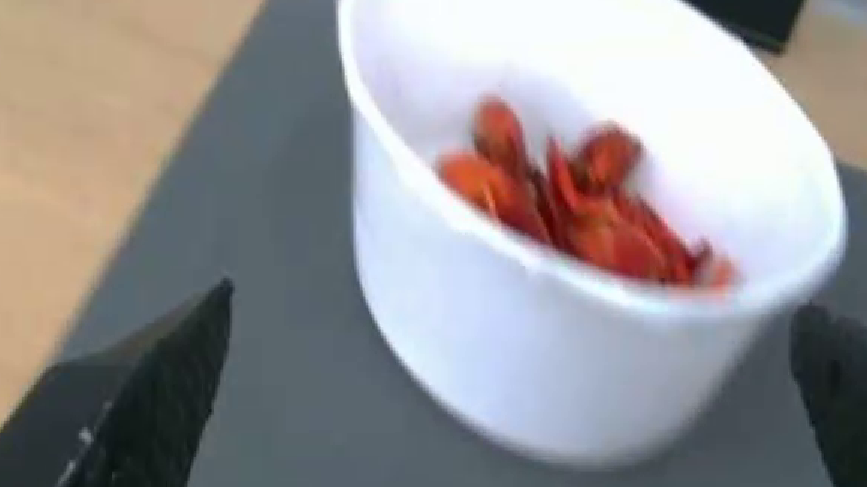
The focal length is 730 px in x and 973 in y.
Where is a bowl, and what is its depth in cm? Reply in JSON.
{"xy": [544, 356], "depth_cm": 27.0}
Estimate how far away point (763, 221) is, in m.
0.35
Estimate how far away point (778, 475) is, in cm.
34.3
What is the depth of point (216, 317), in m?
0.12
